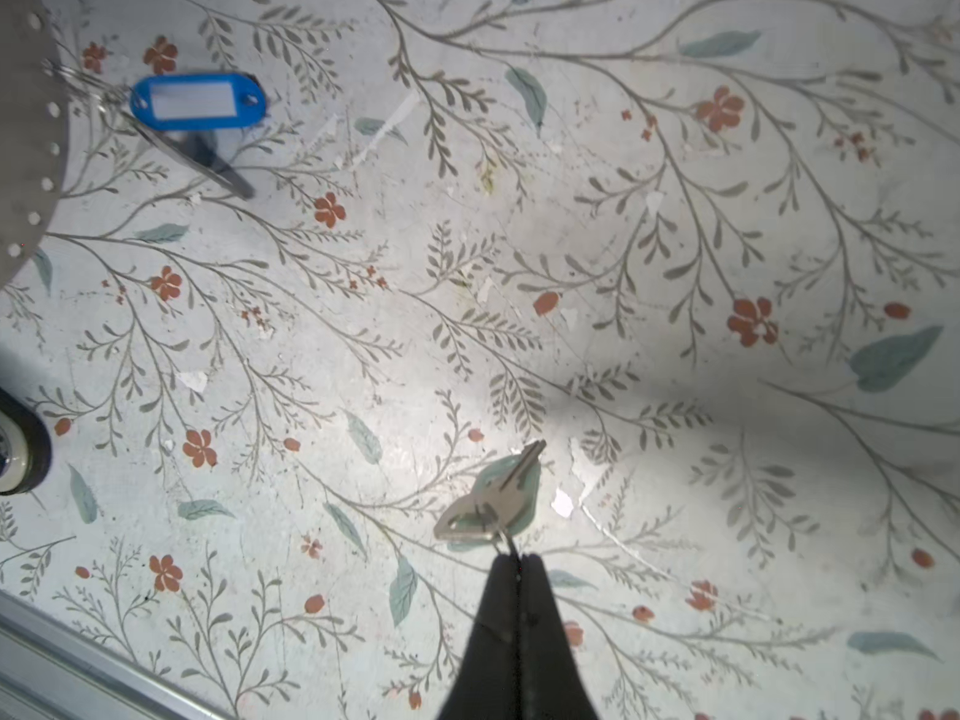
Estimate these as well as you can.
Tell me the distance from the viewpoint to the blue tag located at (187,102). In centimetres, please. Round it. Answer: about 17 centimetres
